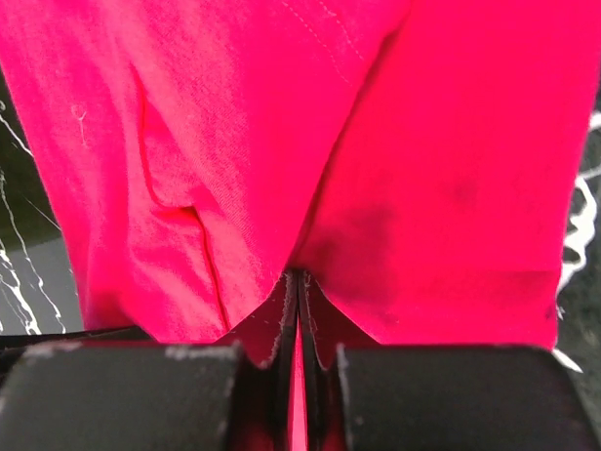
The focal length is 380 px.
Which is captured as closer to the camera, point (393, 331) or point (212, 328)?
point (393, 331)

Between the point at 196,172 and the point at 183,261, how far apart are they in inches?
1.80

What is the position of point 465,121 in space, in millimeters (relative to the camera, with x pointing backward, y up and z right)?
(-105, 29, 46)

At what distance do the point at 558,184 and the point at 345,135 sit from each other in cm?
6.0

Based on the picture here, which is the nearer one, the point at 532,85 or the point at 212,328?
the point at 532,85

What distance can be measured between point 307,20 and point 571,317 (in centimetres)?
11.9

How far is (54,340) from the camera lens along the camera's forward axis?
18.4 centimetres

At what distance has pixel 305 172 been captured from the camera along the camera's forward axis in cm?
12.5

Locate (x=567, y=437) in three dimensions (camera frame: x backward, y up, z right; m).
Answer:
(-0.029, -0.016, 0.021)

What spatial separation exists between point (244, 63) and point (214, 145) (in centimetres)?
2.9

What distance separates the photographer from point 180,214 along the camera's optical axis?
156 millimetres

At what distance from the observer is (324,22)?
10.7cm

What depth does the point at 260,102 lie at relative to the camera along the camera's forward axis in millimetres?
120

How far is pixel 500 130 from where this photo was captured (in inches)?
4.03

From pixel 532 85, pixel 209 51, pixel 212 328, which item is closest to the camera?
pixel 532 85

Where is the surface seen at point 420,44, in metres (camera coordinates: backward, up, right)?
(-0.102, 0.049, 0.032)

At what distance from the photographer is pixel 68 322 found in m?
0.251

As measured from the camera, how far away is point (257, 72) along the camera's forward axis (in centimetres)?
11.7

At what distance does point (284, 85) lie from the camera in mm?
117

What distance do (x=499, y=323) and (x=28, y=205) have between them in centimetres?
24.9

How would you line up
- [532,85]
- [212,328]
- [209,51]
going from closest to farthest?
[532,85], [209,51], [212,328]

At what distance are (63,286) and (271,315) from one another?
199mm

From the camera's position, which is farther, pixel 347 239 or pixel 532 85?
pixel 347 239
